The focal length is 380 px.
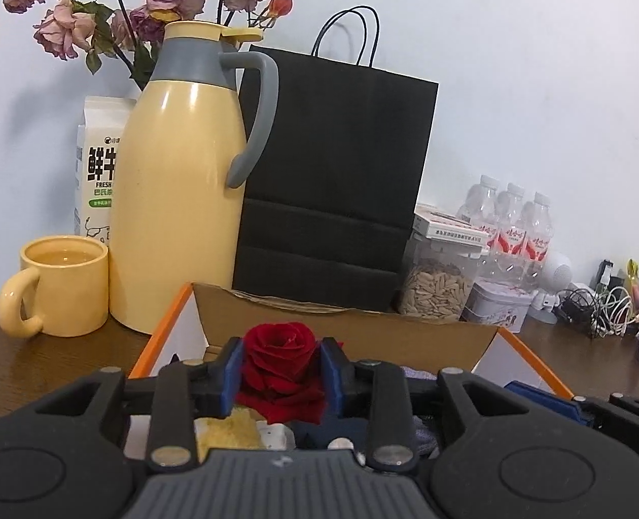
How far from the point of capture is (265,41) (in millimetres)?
505

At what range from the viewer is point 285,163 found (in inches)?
18.44

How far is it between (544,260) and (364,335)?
46.7 centimetres

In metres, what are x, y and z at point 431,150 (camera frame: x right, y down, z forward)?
(0.187, -0.178, 0.589)

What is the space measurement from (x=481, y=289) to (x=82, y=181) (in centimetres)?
56.2

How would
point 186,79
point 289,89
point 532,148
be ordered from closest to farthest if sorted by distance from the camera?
point 186,79
point 289,89
point 532,148

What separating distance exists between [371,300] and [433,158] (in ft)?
0.862

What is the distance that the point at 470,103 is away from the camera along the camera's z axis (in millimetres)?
569

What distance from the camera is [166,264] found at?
33.1 cm

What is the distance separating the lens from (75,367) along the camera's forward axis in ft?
0.882

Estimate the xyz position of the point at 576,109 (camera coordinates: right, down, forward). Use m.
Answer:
(0.522, -0.292, 0.585)

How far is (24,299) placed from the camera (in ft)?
0.884

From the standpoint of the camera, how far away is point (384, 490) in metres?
0.052

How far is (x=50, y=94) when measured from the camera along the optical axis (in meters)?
0.483

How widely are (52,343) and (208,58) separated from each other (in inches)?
12.12

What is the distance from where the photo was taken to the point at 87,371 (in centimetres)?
27.0

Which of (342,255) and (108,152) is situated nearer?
(108,152)

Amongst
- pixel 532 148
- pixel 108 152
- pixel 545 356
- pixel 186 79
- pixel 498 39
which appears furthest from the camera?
pixel 532 148

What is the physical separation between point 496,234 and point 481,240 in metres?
0.149

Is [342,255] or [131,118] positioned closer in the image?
[131,118]

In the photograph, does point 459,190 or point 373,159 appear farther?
point 459,190

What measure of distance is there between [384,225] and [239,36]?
0.296 m

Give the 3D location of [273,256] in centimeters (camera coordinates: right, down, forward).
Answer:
(-6.0, -0.4, 49.3)
